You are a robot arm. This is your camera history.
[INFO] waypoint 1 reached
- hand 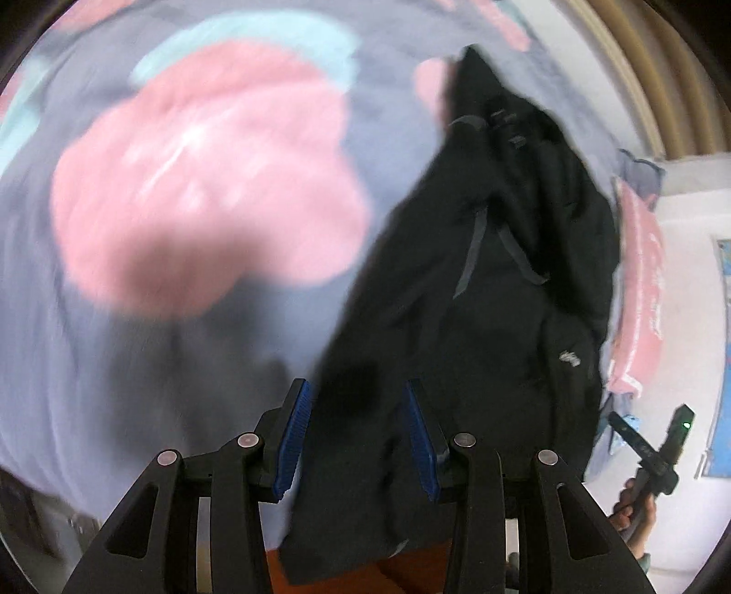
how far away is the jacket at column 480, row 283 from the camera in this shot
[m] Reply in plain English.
Looks like 0.227 metres.

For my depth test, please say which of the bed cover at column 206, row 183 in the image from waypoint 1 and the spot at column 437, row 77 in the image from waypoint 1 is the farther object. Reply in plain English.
That's the spot at column 437, row 77 in the image from waypoint 1.

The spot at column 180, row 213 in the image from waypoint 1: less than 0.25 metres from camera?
Yes.

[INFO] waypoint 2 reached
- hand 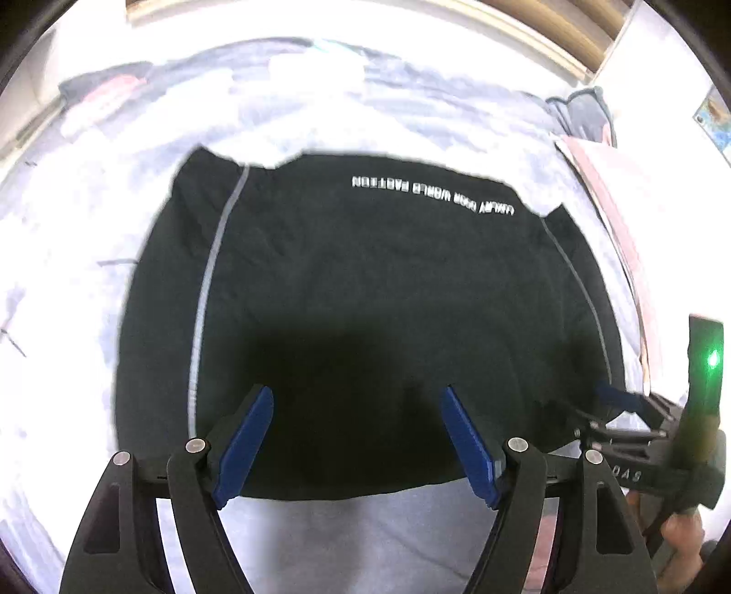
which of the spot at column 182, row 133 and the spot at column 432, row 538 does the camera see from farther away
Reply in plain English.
The spot at column 182, row 133, by depth.

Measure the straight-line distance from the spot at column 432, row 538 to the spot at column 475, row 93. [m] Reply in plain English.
I get 0.856 metres.

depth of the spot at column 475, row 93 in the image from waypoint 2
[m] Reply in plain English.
The camera is 0.516 metres from the spot at column 475, row 93 in the image from waypoint 2.

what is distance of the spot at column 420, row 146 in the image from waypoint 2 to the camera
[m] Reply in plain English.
Close to 0.396 metres.

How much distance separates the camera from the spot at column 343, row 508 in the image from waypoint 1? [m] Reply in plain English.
Its depth is about 0.164 metres.

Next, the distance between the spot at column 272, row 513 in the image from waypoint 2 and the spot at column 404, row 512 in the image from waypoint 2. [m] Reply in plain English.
Roughly 0.105 metres.

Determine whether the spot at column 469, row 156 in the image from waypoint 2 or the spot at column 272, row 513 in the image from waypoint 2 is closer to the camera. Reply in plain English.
The spot at column 272, row 513 in the image from waypoint 2, by the look of it.

